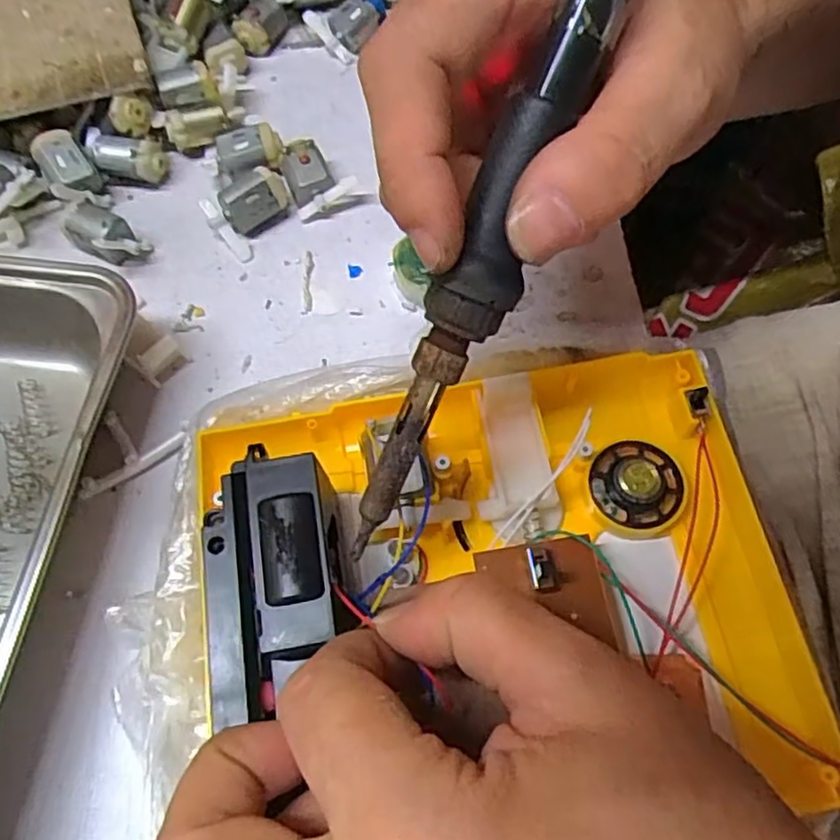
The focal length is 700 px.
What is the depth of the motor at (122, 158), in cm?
31.1
